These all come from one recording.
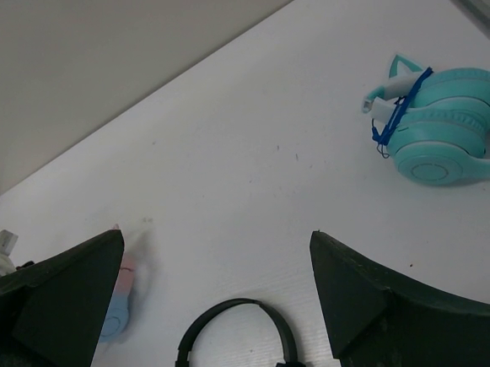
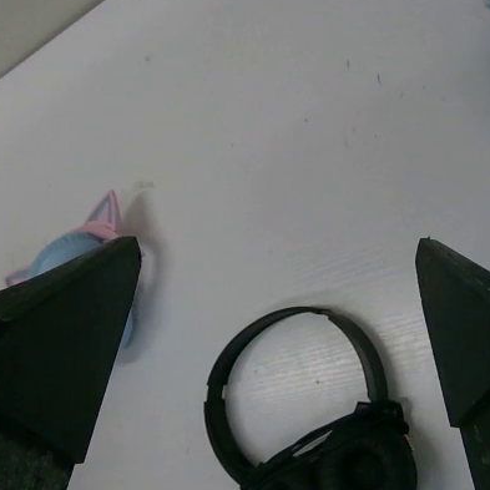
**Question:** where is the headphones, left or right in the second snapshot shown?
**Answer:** right

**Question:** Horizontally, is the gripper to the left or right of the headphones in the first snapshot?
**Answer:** left

